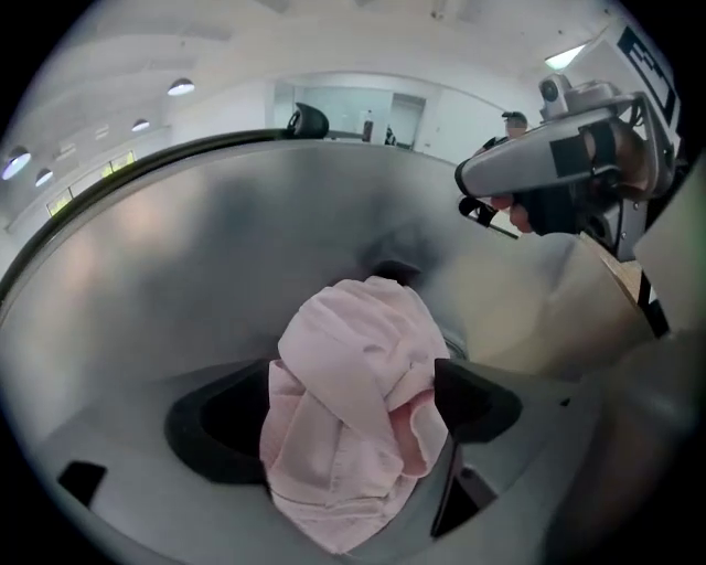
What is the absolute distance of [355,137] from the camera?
1845 mm

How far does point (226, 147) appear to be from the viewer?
470 millimetres

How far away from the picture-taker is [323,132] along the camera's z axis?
73.5cm
